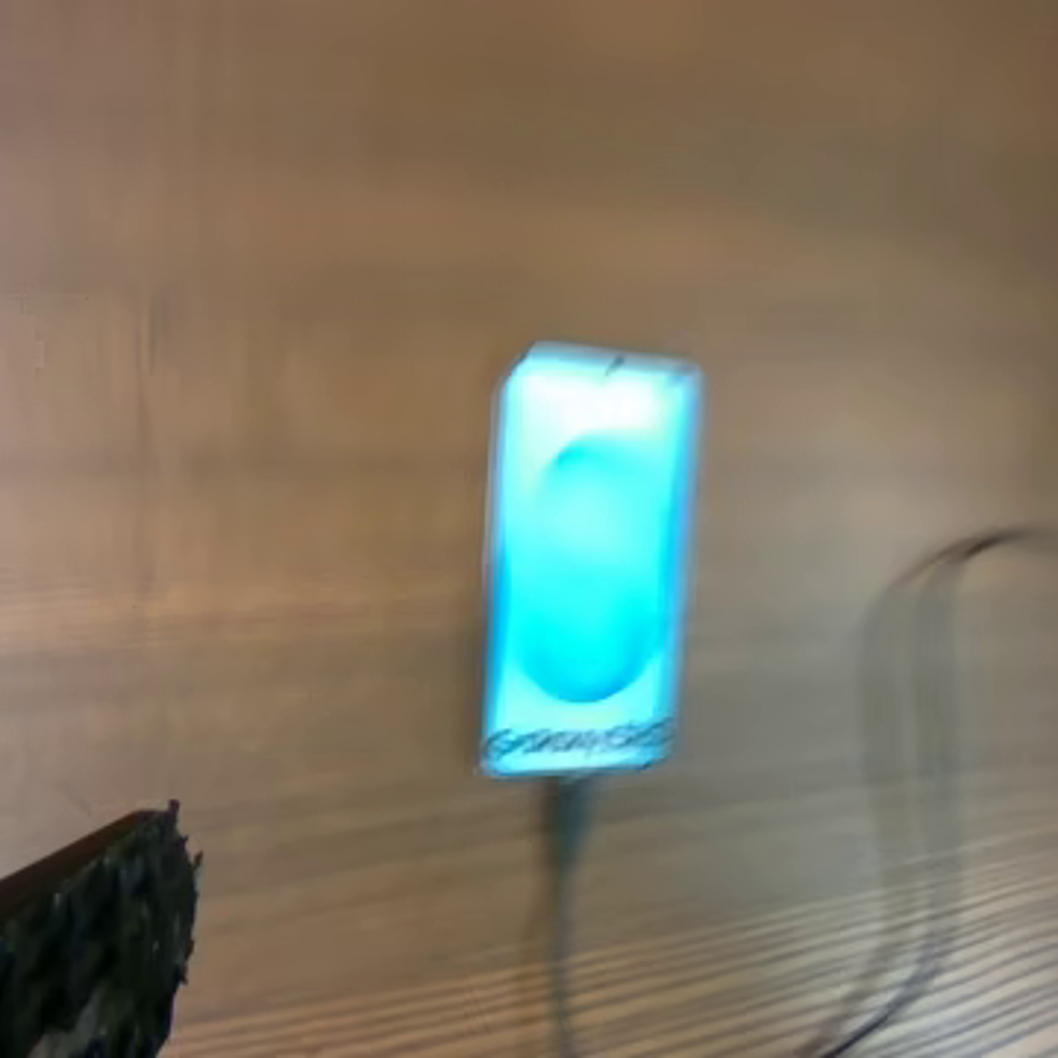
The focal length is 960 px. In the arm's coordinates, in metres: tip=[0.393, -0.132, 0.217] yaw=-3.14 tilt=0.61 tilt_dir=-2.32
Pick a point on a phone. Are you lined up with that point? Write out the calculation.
Phone: pixel (598, 407)
Where the gripper would land if lowered vertically: (338, 614)
Error right in the image ≈ 0.086 m
Error up in the image ≈ 0.071 m
Image right, in the arm's axes = (cos(yaw), sin(yaw)) = (cos(-3.14), sin(-3.14)) = (-1.000, -0.002)
Image up, in the arm's axes = (-sin(yaw), cos(yaw)) = (0.002, -1.000)
Move = error right × image right + error up × image up = 0.086 × (-1.000, -0.002) + 0.071 × (0.002, -1.000) = (-0.086, -0.071) m
Target = tip + move = (0.393, -0.132) + (-0.086, -0.071) = (0.307, -0.203) m
Distance to move = √((-0.086)² + (-0.071)²) = 0.112 m
Lined up (within 0.02 m)? 0.112 ≥ 0.02, so no
